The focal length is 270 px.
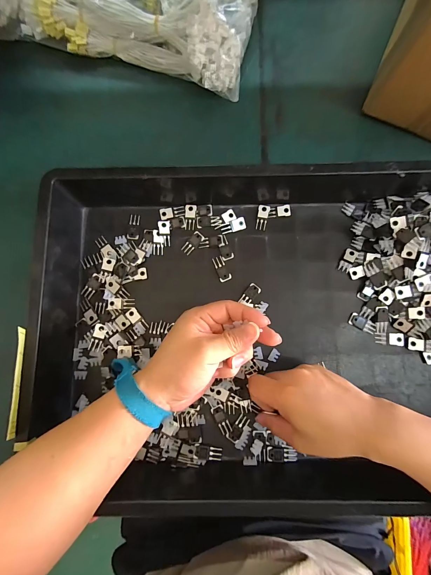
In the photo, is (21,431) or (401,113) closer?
(21,431)

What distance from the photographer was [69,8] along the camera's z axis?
0.39 m

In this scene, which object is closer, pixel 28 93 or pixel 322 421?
pixel 322 421

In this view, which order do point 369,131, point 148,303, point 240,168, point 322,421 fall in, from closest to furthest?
point 322,421
point 240,168
point 148,303
point 369,131

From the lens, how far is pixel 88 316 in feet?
1.16

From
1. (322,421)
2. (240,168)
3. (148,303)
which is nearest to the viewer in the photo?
(322,421)

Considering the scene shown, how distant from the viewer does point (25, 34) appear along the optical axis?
42.9 centimetres

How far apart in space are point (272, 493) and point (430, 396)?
0.753ft

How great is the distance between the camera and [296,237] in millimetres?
371

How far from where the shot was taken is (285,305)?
14.02 inches

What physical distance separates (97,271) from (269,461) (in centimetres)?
32.4

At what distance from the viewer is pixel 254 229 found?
37.4cm

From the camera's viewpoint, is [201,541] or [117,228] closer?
[117,228]

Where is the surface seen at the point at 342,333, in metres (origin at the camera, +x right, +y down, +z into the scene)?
(0.166, 0.060, 0.351)

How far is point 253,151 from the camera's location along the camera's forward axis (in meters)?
0.40

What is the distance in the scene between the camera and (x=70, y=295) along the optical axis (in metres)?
0.36

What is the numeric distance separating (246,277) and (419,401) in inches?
10.43

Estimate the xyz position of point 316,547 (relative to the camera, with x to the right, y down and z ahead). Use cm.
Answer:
(14.8, 38.0, 39.3)

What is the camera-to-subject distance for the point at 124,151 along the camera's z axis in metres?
0.39

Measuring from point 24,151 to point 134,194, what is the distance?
192 mm

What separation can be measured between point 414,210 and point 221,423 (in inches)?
14.27

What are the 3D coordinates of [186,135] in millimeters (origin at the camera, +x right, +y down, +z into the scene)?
(-44, -229, 405)

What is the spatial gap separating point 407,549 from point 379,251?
0.96m
